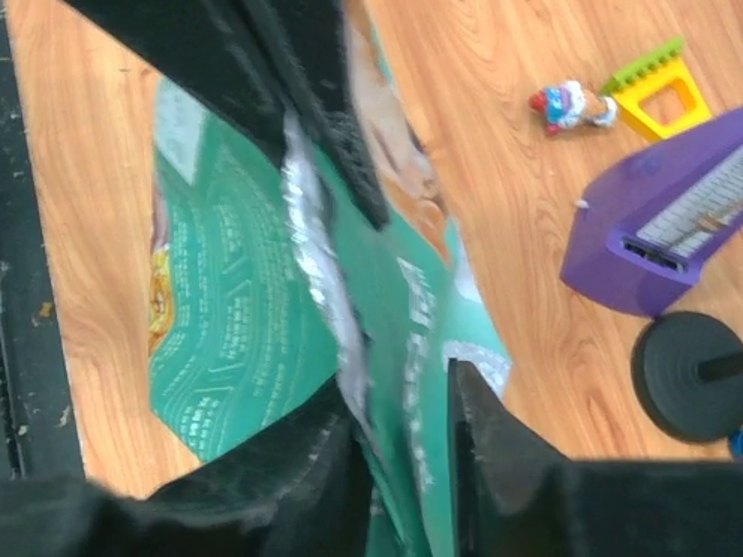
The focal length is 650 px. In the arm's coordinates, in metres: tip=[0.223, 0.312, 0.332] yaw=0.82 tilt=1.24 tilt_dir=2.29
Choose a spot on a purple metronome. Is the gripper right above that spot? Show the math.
Purple metronome: at (665, 205)
Spot straight below the gripper: (309, 472)
Offset right in the image ≈ 0.221 m
Offset up in the image ≈ 0.171 m
Image right, in the arm's axes = (cos(yaw), sin(yaw)) = (cos(0.82), sin(0.82)) = (0.682, 0.731)
Image up, in the arm's axes = (-sin(yaw), cos(yaw)) = (-0.731, 0.682)
Move = offset right × image right + offset up × image up = 0.221 × (0.682, 0.731) + 0.171 × (-0.731, 0.682) = (0.026, 0.278) m
Goal = tip + move = (0.223, 0.312) + (0.026, 0.278) = (0.249, 0.590) m
Length of the move = √(0.026² + 0.278²) = 0.279 m
Lined up (within 0.02 m)? 0.279 ≥ 0.02, so no
